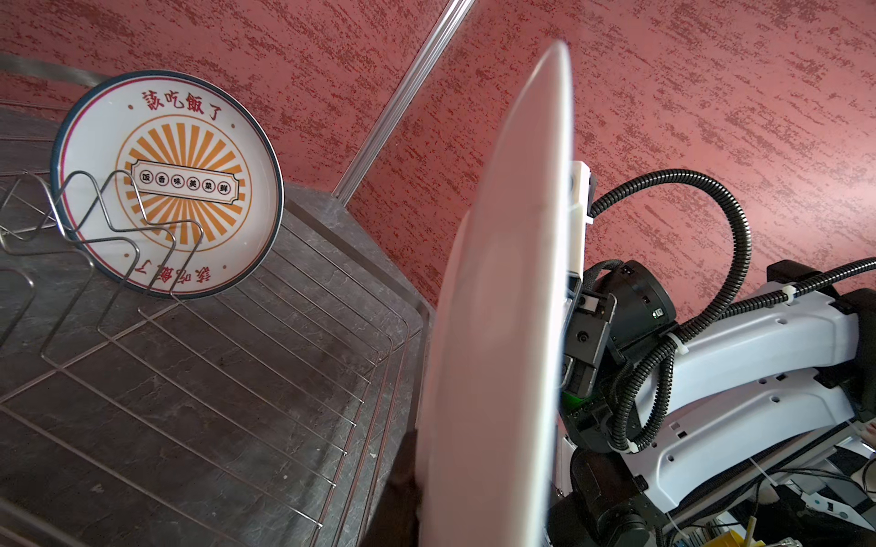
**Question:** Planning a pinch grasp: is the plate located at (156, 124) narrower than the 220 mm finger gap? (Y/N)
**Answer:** Y

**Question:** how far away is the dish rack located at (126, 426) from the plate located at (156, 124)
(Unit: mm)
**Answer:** About 227 mm

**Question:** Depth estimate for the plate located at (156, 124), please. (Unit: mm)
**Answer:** About 265 mm

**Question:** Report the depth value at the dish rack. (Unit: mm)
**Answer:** About 213 mm

